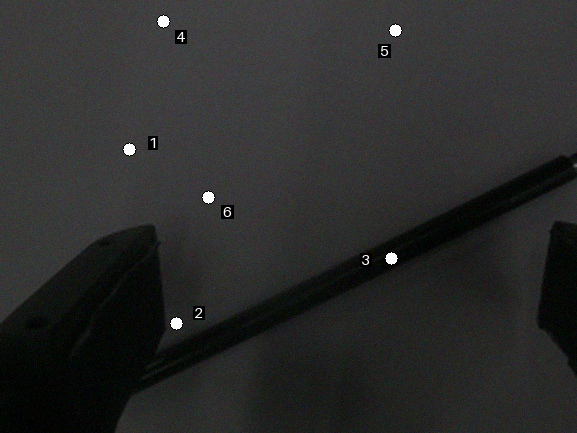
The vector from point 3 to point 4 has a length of seven centimetres.
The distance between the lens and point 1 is eleven centimetres.
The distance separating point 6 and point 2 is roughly three centimetres.
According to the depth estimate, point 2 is eleven centimetres from the camera.
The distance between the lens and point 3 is ten centimetres.
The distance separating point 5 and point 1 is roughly six centimetres.
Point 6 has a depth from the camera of eleven centimetres.
